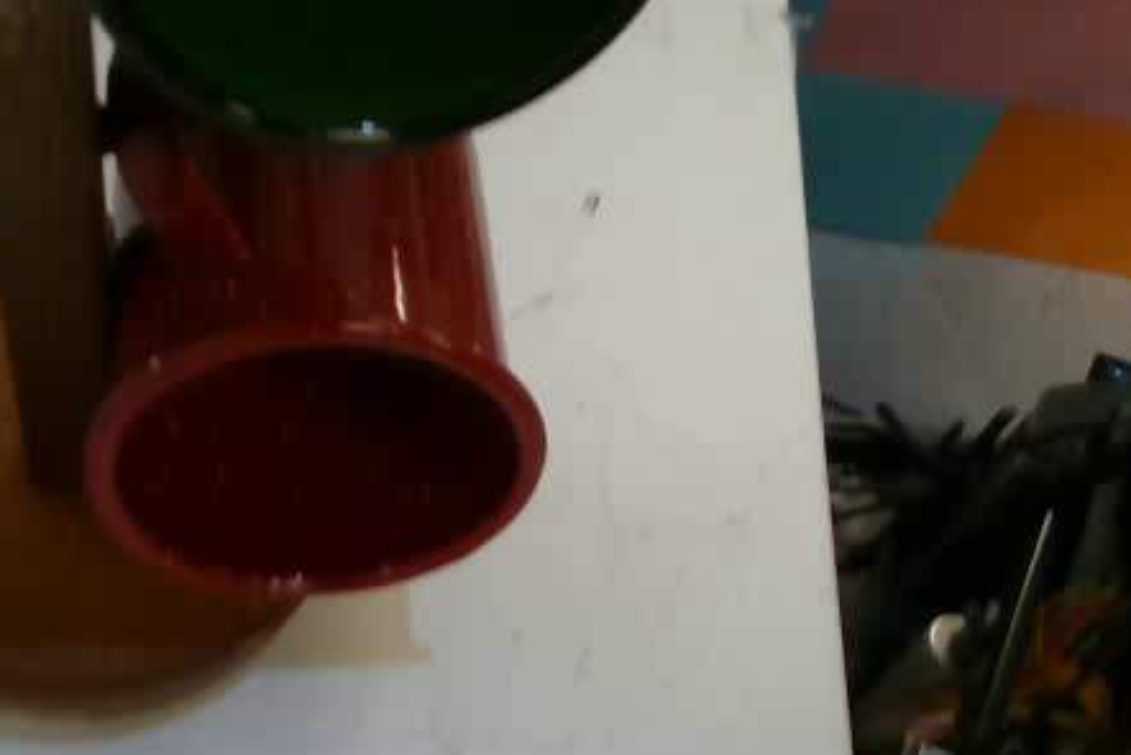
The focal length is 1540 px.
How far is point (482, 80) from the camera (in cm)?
24.0
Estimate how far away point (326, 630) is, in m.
0.416
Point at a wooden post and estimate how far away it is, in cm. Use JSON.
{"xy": [24, 42], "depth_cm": 26.2}
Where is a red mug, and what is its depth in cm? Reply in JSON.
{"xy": [318, 426], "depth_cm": 39.5}
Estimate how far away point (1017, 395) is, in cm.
127.0
